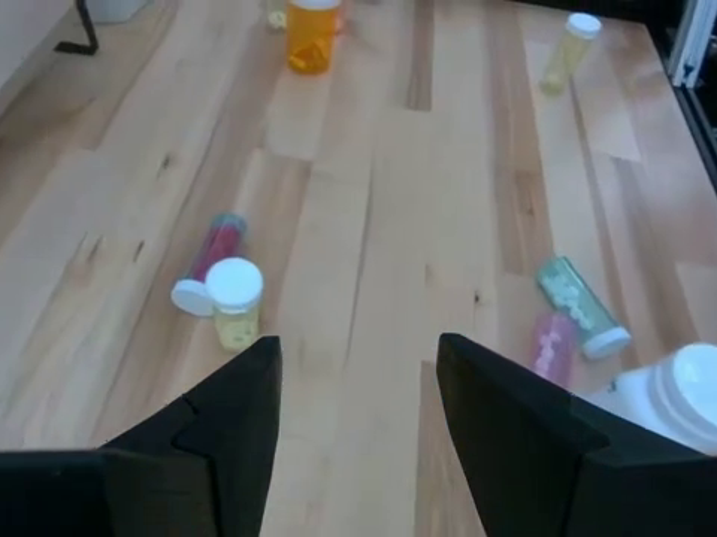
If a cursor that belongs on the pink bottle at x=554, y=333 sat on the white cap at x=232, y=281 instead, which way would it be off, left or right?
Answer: left
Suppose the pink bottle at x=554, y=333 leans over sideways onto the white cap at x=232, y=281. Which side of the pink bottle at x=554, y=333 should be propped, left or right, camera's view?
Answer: left
